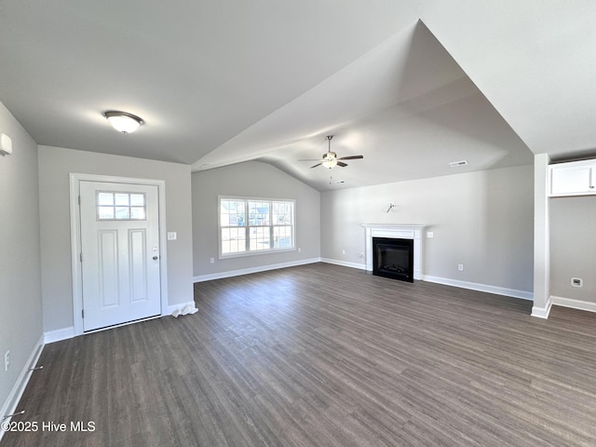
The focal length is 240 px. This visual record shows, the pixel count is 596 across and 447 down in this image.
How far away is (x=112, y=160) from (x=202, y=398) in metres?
3.25

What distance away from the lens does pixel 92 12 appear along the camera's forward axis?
106 cm

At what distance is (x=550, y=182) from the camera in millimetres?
3512

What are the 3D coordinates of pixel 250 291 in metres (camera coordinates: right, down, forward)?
(-1.02, 1.44, 5.14)

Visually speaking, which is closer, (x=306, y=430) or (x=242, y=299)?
(x=306, y=430)

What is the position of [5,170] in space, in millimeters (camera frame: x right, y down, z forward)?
(-2376, -427, 1963)

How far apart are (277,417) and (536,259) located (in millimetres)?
4232

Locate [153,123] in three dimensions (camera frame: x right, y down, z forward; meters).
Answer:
(-1.40, -0.96, 2.33)

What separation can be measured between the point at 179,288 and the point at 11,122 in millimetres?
2760

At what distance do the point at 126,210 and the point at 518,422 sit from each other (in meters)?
4.75

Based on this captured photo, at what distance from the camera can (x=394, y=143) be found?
4.55m

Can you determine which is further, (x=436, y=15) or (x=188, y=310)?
(x=188, y=310)

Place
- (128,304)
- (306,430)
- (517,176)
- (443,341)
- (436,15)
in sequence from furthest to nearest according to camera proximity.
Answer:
(517,176)
(128,304)
(443,341)
(306,430)
(436,15)

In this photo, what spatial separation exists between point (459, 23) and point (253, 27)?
1120mm

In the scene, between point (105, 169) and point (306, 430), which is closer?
point (306, 430)

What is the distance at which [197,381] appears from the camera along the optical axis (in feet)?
7.48

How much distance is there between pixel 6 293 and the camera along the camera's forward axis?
6.36 feet

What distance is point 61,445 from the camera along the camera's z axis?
5.37 ft

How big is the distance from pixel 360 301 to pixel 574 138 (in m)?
3.62

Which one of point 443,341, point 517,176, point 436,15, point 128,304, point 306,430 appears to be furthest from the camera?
point 517,176

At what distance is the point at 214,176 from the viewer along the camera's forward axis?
6145mm

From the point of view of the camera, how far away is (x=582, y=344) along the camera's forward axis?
9.37 ft

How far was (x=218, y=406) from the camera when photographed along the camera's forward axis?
77.6 inches
